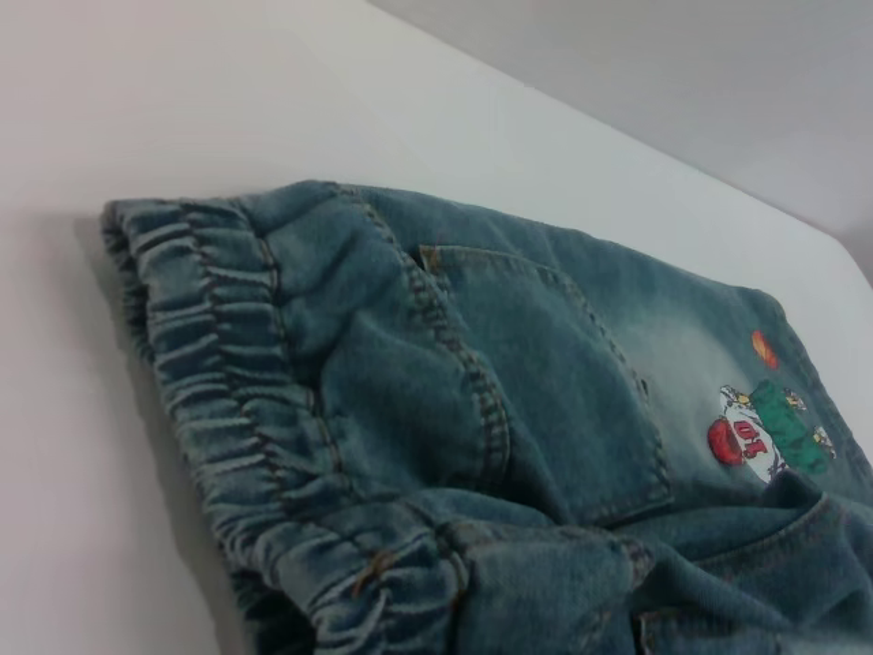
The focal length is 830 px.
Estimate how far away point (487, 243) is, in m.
0.376
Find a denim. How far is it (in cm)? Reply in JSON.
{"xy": [478, 430], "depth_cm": 27.6}
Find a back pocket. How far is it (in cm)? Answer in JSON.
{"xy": [587, 463], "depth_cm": 35.0}
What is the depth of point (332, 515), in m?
0.228
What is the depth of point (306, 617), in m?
0.221
